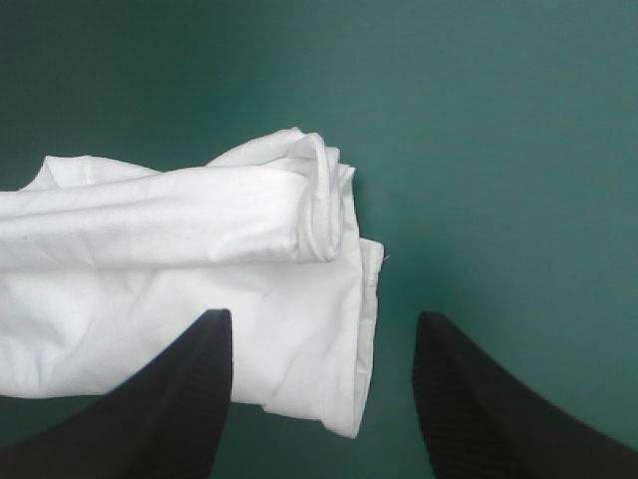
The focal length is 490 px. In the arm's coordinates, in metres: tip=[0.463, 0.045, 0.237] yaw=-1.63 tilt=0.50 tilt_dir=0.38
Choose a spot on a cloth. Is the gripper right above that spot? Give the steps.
Cloth: at (105, 293)
Where the gripper would land: (382, 299)
Offset right in the image ≈ -0.169 m
Offset up in the image ≈ -0.001 m
Image right, in the arm's axes = (cos(yaw), sin(yaw)) = (cos(-1.63), sin(-1.63)) = (-0.059, -0.998)
Image up, in the arm's axes = (-sin(yaw), cos(yaw)) = (0.998, -0.059)
Move = offset right * image right + offset up * image up = -0.169 * (-0.059, -0.998) + (-0.001) * (0.998, -0.059) = (0.009, 0.169) m
Goal = tip + move = (0.463, 0.045) + (0.009, 0.169) = (0.472, 0.214) m
Length of the move = sqrt(0.009^2 + 0.169^2) = 0.169 m
Lined up (within 0.02 m)? 0.169 >= 0.02, so no
